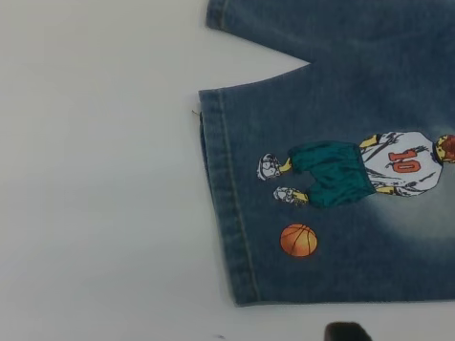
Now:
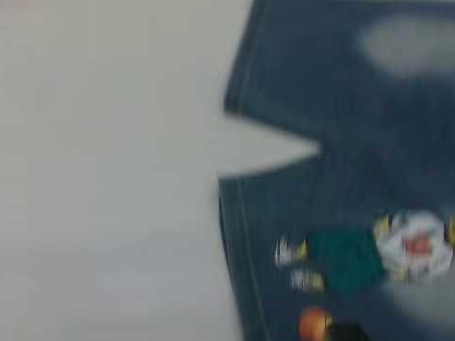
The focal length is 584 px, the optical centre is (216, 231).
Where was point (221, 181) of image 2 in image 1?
[202, 93]
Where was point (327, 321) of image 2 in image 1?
[309, 235]
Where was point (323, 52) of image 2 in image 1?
out of view
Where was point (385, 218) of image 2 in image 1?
[373, 133]
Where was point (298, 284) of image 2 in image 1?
[281, 198]
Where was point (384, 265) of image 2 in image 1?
[370, 180]
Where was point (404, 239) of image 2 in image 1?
[392, 154]
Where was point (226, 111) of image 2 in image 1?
[208, 24]
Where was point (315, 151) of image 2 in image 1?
[302, 64]
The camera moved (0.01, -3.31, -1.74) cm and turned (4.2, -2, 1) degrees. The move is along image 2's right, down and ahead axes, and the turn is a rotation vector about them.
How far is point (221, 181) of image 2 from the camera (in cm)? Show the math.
Match in image 1: (202, 93)
Lens distortion: small
With the camera's turn undone = (202, 93) rotated by (-4.2, 2, -1) degrees = (220, 138)
Parallax in y = 138 − 181 = -43 px
Pixels from centre = 138 − 231 = -93 px
Depth = (focal length × move down − pixels from centre × move ahead) ÷ parallax = (584 × (-3.31) − (-93) × (-1.74)) ÷ (-43) = (-1933.04 − 161.82) ÷ (-43) = -2094.86 ÷ (-43) = 48.7 cm
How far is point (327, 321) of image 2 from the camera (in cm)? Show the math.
Match in image 1: (309, 235)
Lens distortion: small
With the camera's turn undone = (309, 235) rotated by (-4.2, 2, -1) degrees = (331, 276)
Parallax in y = 276 − 321 = -45 px
Pixels from centre = 276 − 231 = 45 px
Depth = (focal length × move down − pixels from centre × move ahead) ÷ parallax = (584 × (-3.31) − 45 × (-1.74)) ÷ (-45) = (-1933.04 − (-78.3)) ÷ (-45) = -1854.74 ÷ (-45) = 41.2 cm
